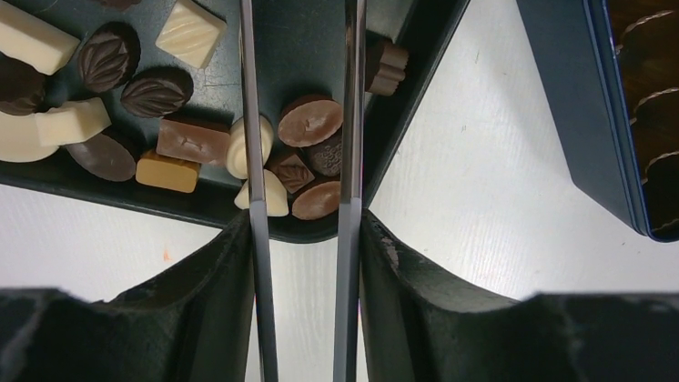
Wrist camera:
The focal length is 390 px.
Is nudging the chocolate located at (108, 56) to the right in the camera frame the way to close the gap between it and the gripper? Answer: yes
Going by the picture, should the chocolate located at (108, 56) be shifted left or right to make it more off-centre? Answer: left
